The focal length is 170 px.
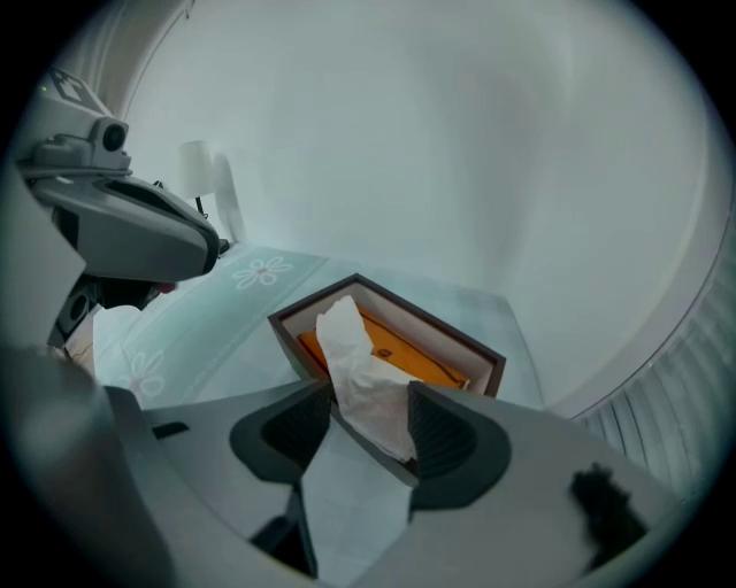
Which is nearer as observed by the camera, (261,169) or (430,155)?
(430,155)

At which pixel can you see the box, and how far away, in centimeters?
[396,334], 19.6 centimeters

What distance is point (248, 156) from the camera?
0.361m

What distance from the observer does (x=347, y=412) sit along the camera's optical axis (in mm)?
101

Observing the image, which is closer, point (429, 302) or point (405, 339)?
point (405, 339)

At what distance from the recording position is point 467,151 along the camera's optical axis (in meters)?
0.239

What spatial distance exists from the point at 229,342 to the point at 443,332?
317 millimetres

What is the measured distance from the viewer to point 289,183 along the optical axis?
37.8 cm

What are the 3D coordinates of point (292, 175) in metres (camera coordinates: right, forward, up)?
(-0.190, 0.364, 0.292)

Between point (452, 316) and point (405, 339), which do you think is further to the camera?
point (452, 316)

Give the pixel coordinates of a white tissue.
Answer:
(361, 378)

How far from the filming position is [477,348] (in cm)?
15.1

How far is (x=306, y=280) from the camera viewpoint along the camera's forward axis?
378mm

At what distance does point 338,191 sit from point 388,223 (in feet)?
0.443

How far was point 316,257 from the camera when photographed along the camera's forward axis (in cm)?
46.2

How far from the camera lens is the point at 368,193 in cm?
34.2

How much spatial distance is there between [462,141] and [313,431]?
42.7 cm

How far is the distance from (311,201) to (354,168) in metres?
0.139

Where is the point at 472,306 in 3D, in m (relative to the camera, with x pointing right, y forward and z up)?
(0.214, 0.331, -0.029)
